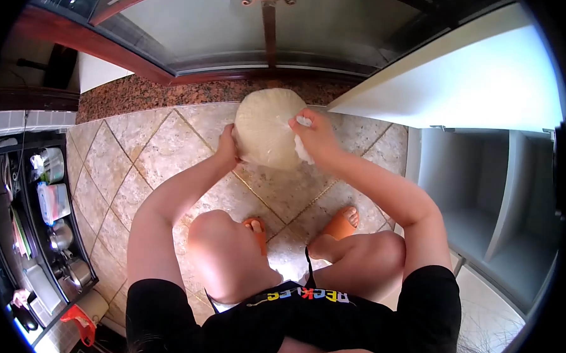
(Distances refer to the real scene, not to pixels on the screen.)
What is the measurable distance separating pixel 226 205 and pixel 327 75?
0.572 m

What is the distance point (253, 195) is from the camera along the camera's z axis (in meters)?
0.664

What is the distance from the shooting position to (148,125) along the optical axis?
602 millimetres

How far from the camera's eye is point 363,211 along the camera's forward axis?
70.0cm

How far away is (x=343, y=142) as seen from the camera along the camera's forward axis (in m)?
0.648

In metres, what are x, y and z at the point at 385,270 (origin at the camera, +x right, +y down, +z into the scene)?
(0.167, 0.151, 0.255)

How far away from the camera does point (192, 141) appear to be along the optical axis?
62.5 centimetres

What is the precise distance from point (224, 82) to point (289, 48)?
9.63 inches

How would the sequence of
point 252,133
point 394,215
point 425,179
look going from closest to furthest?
point 394,215, point 252,133, point 425,179

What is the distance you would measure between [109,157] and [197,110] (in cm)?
49.9

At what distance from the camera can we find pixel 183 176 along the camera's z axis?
33.3cm

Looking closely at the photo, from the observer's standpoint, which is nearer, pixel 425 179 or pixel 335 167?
pixel 335 167

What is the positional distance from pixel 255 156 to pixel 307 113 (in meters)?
0.150

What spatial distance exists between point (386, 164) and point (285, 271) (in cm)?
59.1

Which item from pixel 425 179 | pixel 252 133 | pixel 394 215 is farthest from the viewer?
pixel 425 179

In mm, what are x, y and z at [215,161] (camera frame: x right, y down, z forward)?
(-141, -31, 388)

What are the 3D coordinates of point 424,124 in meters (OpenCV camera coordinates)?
(0.405, -0.143, 0.431)

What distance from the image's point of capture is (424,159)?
531 mm

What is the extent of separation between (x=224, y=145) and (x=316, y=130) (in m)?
0.212

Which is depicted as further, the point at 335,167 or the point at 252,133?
the point at 252,133

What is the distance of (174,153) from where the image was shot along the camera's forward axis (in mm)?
631

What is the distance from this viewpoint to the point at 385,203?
0.300m
